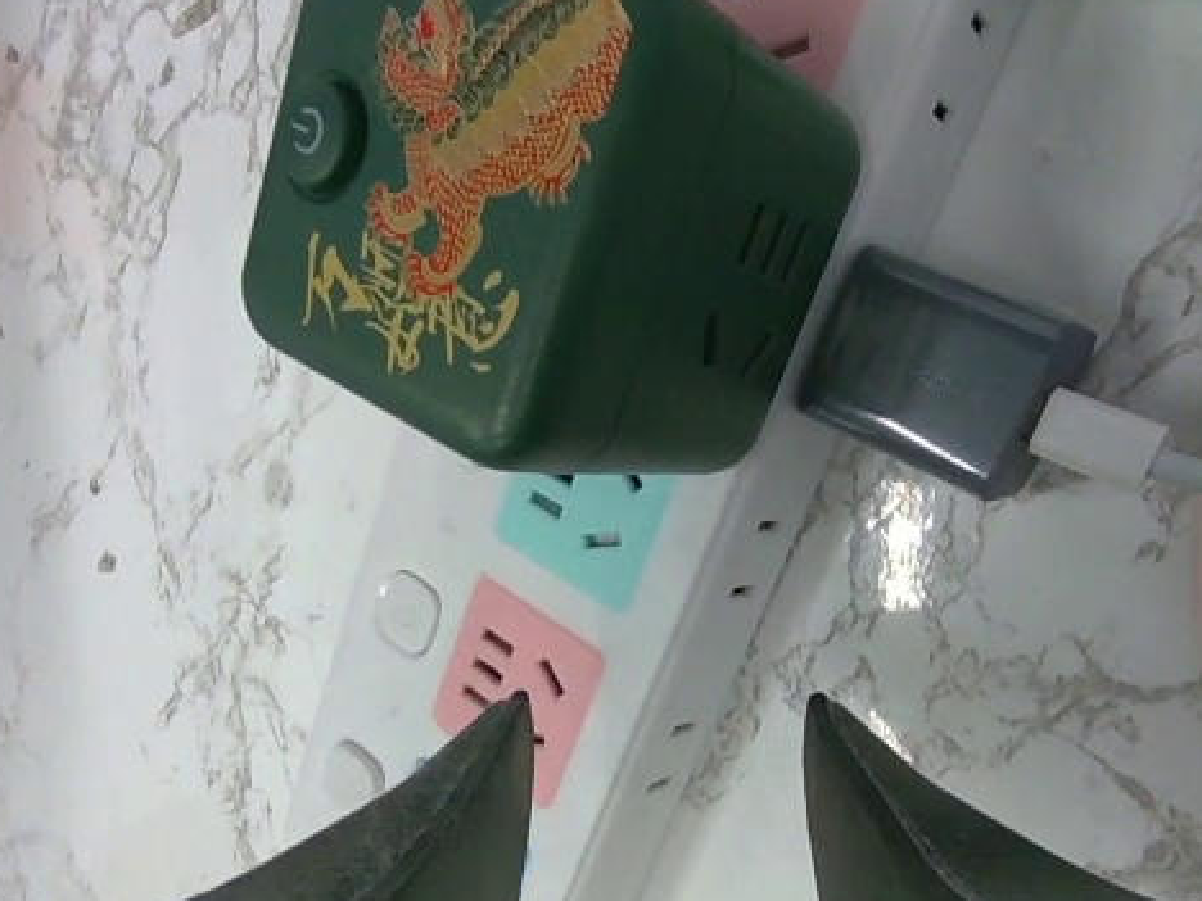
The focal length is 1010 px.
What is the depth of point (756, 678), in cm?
19.8
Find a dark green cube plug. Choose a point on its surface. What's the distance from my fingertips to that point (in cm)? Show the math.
Where the fingertips would meet: at (665, 725), depth ≈ 14.9 cm
Dark green cube plug: at (556, 204), depth ≈ 10.5 cm
Forward = object depth - fingertip depth = 10.5 - 14.9 = -4.4 cm
Right of the fingertips ≈ -1.1 cm
Down from the fingertips ≈ -6.1 cm
Distance = √(forward² + right² + down²) = √((-4.4)² + (-1.1)² + (-6.1)²) = 7.6 cm
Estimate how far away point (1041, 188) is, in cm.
16.2
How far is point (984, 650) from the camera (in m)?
0.173
